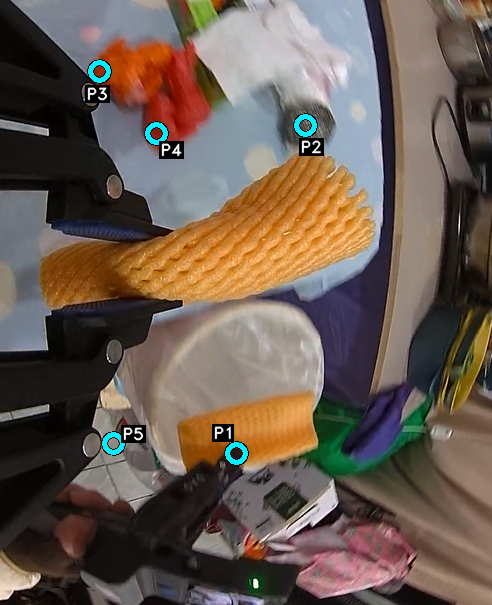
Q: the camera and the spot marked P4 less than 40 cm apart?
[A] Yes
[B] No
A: A
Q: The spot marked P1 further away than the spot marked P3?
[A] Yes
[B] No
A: A
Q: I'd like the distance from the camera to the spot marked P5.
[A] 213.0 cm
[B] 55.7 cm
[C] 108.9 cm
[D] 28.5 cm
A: C
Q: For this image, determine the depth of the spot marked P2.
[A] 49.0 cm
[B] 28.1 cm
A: B
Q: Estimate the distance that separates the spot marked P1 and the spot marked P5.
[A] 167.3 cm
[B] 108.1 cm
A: B
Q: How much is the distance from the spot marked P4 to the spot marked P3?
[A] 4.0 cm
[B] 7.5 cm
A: B
